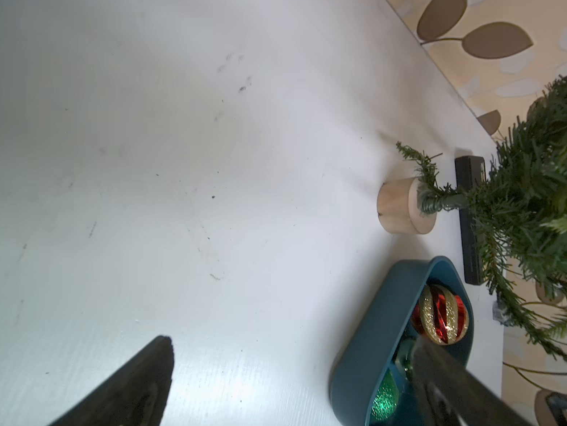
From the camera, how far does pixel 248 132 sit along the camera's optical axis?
245 millimetres

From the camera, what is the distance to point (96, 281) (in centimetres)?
17.9

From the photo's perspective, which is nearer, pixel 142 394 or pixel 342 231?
pixel 142 394

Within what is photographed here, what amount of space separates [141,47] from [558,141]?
32.3cm

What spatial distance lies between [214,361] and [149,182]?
0.508 ft

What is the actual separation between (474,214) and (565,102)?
12.5 centimetres

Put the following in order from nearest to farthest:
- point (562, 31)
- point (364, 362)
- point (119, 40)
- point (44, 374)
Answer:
point (44, 374), point (119, 40), point (364, 362), point (562, 31)

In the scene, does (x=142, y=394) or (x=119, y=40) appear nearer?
(x=142, y=394)

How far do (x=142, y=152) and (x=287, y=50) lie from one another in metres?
0.191

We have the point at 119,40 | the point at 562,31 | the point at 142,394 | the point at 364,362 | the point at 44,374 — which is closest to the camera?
the point at 142,394

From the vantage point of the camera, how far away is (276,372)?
25.0 centimetres

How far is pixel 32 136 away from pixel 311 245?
243mm

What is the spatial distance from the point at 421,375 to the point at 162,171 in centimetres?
20.9

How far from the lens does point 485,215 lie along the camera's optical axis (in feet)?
0.835

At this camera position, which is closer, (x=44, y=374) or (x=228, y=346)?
(x=44, y=374)

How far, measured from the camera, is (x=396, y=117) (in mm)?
382

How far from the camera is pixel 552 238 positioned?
162 millimetres

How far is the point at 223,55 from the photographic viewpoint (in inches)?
9.25

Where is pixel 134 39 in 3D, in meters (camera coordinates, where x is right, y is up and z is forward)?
(-0.118, 0.129, 0.197)

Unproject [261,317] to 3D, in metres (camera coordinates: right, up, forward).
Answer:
(-0.021, -0.098, 0.244)

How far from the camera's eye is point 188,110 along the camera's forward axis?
8.53 inches

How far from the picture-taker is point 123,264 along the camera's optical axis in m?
0.188

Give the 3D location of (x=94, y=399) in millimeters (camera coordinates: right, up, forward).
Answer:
(-50, -46, 67)
